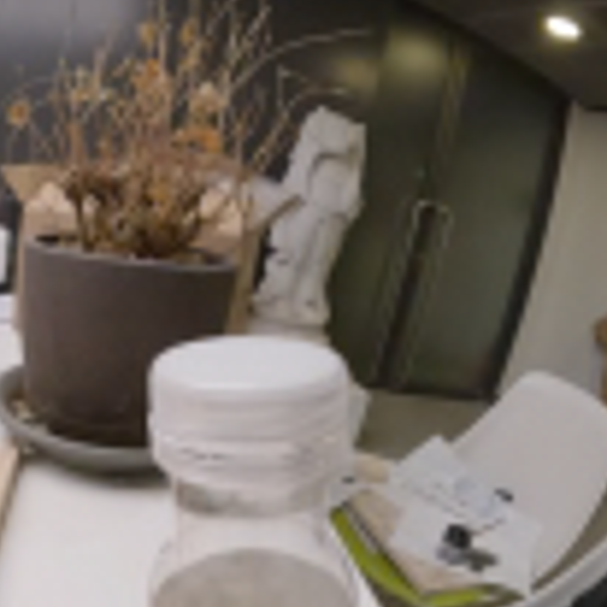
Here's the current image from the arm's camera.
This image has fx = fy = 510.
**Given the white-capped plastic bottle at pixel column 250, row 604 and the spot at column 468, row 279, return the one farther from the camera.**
spot at column 468, row 279

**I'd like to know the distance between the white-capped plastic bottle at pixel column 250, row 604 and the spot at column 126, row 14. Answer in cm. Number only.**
276.8

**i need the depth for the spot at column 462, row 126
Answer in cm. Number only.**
325.8

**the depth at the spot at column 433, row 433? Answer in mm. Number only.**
2932

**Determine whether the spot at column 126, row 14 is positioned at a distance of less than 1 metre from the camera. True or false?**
False

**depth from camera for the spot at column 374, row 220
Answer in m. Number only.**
3.156

